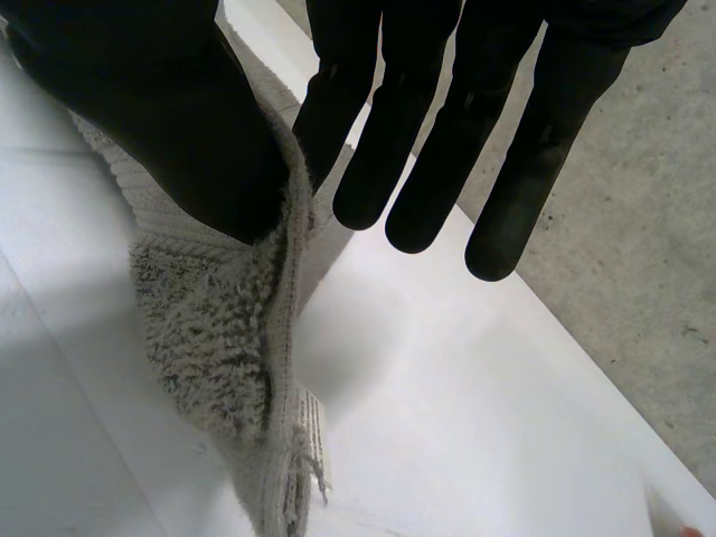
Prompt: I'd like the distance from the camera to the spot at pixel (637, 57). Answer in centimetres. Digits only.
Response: 48.8

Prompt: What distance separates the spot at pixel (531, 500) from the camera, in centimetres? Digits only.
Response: 24.4

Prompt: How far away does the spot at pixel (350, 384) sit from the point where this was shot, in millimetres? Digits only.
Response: 205

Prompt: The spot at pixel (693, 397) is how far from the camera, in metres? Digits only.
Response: 0.513

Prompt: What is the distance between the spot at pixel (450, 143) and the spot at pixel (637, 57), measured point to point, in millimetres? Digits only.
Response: 499

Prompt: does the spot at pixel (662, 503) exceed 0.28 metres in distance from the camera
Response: Yep

